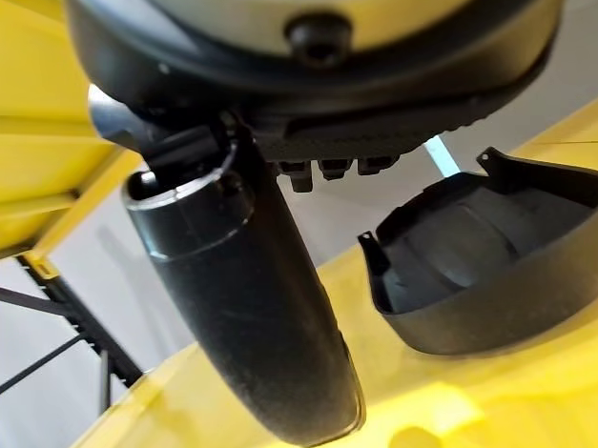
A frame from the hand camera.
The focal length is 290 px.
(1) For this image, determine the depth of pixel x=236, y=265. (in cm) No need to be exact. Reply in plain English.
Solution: Approximately 6 cm.
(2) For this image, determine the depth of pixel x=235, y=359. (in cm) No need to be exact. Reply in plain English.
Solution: Approximately 7 cm.
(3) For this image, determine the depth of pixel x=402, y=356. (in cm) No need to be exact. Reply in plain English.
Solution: Approximately 18 cm.
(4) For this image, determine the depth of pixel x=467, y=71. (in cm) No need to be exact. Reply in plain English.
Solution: Approximately 5 cm.
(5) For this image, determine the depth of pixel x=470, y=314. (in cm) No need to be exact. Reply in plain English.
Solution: Approximately 14 cm.
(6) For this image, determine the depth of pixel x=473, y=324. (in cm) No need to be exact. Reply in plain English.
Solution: Approximately 14 cm.
